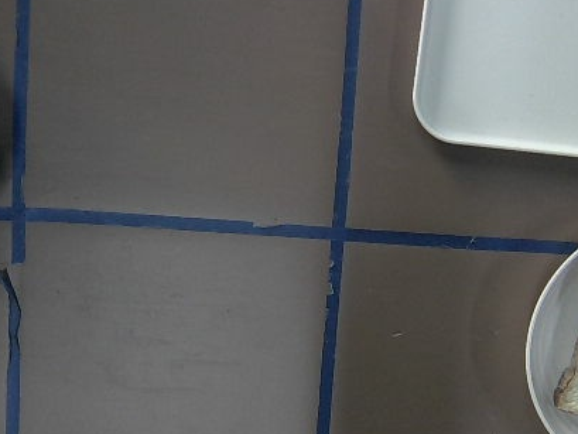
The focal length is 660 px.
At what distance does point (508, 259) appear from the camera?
19.25 inches

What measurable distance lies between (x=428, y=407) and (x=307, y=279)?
0.137 m

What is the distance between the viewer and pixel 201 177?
49.2 cm

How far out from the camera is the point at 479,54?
1.587ft

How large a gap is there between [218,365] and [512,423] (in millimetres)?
231

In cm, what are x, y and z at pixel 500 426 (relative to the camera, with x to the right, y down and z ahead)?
(16.4, 16.1, 49.3)

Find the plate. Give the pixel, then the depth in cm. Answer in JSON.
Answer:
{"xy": [544, 332], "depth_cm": 47.5}

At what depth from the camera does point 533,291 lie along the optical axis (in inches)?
19.26

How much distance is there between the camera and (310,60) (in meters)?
0.488

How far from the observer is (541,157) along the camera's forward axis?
1.595 feet

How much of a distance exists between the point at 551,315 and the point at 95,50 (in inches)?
15.23

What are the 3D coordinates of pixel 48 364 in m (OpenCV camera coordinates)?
(-0.184, 0.113, 0.499)

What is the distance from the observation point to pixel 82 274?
0.497m

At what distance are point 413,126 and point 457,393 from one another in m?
0.205

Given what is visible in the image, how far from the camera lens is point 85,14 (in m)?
0.491
